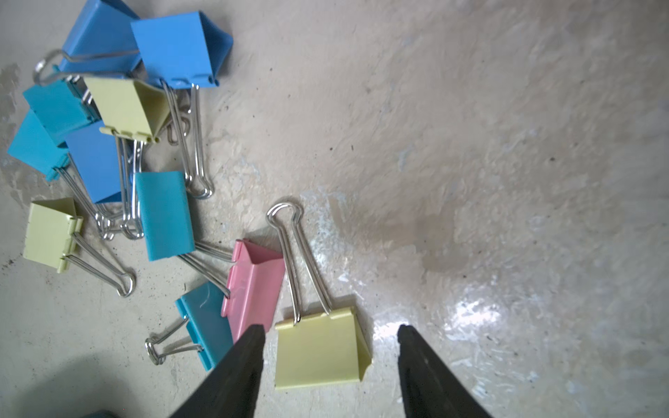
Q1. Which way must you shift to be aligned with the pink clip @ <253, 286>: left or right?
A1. I'm going with left.

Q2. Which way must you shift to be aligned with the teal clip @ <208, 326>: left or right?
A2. I'm going with left.

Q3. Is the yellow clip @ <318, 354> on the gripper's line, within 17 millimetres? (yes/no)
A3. No

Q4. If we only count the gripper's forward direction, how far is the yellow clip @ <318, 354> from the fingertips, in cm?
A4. Around 2.1 centimetres forward.

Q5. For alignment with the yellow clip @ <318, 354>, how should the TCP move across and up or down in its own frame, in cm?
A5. You'd move 0.8 centimetres left and 4.0 centimetres down.

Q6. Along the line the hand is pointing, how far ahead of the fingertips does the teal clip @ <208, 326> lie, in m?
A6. Close to 0.040 metres.

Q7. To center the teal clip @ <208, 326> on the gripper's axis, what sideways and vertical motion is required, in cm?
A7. Go 7.9 centimetres left and 4.3 centimetres down.

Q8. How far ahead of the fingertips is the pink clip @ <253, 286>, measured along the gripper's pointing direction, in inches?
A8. 1.6 inches along the approach axis.

